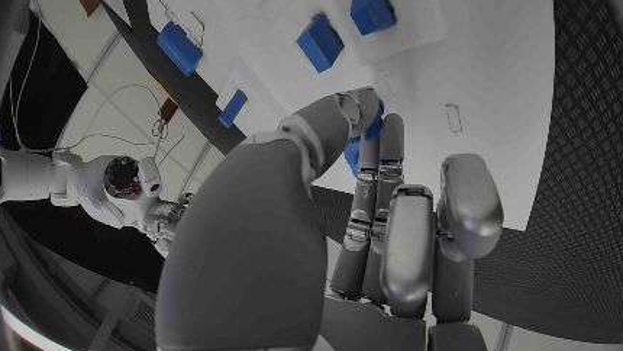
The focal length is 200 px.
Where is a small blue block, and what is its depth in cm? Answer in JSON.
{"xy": [319, 39], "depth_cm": 9.4}
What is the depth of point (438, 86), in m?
0.097
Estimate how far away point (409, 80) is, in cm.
10.6
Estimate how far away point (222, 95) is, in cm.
25.2
